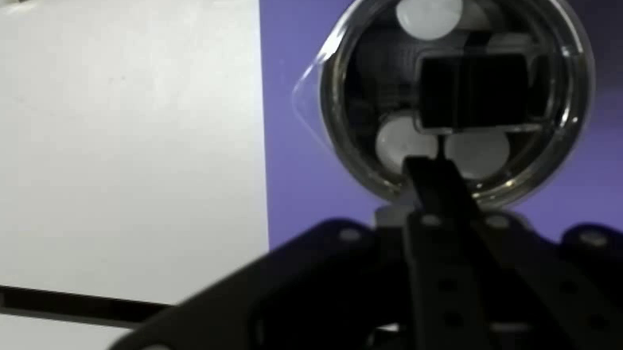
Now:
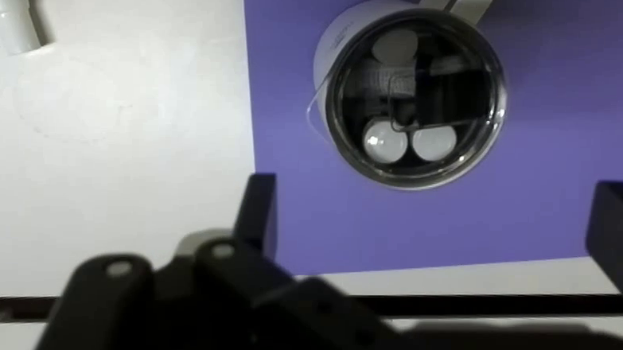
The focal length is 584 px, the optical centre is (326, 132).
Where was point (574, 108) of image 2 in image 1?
out of view
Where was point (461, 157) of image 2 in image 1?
[510, 181]
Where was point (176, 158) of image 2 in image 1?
[173, 145]
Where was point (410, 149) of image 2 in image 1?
[441, 160]
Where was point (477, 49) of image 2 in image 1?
[549, 22]
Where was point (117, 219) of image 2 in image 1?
[106, 210]
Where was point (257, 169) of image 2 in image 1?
[268, 165]
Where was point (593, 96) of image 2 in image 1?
out of view
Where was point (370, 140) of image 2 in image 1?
[384, 142]
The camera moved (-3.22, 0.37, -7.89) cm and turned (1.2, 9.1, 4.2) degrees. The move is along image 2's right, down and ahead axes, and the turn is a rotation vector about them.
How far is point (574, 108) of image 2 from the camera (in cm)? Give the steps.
In image 1: out of view, so can't triangulate
Depth by eye ≈ 38.5 cm
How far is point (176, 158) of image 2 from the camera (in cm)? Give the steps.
In image 1: (173, 145)
Lens distortion: small
Without the rotation = (173, 145) rotated by (-1.2, -9.1, -4.2) degrees = (70, 174)
Disparity in x = 70 - 176 = -106 px
Pixels from centre = 70 - 326 = -256 px
Depth = (focal length · move right - pixels from centre · move ahead) / disparity = (584 · (-3.22) - (-256) · (-7.89)) / (-106) = (-1880.48 - 2019.84) / (-106) = -3900.32 / (-106) = 36.8 cm
